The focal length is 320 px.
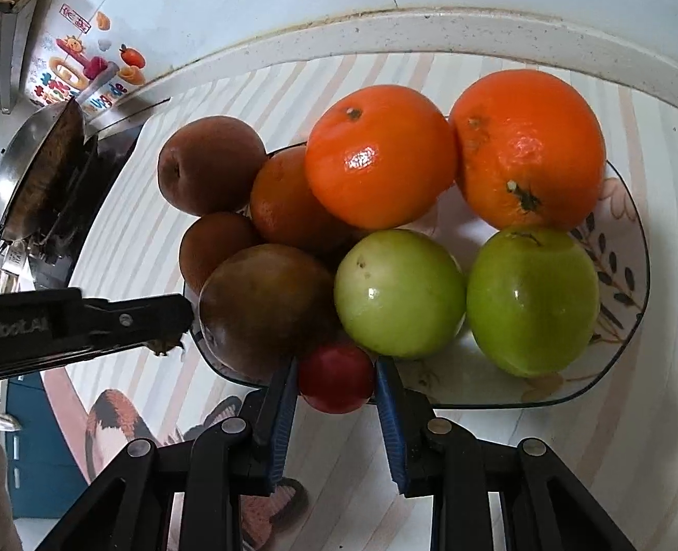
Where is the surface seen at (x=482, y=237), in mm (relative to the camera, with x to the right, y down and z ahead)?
(77, -21, 158)

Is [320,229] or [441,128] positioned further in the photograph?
[320,229]

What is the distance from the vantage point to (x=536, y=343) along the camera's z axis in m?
0.089

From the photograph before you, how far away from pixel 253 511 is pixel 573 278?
0.213 metres

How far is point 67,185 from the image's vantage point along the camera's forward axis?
0.377m

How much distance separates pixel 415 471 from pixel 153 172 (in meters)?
0.430

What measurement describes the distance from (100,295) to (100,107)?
61.1cm

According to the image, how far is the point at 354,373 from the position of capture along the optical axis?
0.390 feet

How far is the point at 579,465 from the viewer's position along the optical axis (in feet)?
0.339

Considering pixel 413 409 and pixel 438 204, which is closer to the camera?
pixel 413 409

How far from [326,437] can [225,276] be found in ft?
0.337

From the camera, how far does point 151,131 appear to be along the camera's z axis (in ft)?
1.373

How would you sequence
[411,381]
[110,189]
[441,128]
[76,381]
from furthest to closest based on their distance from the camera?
[110,189]
[76,381]
[411,381]
[441,128]

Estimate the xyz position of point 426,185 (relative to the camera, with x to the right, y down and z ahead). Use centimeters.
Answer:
(3.2, -3.3, 11.2)

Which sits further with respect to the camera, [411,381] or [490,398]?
[411,381]

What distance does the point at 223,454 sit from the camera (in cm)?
6.3

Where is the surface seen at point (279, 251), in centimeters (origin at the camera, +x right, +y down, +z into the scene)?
(-2.6, -1.1, 14.0)

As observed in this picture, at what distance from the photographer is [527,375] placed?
10.0cm

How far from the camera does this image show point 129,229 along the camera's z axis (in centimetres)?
33.1

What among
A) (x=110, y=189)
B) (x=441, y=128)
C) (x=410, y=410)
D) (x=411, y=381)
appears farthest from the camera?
(x=110, y=189)

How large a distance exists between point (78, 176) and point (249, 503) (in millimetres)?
551

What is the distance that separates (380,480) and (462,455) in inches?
4.03

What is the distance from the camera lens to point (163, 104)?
451mm
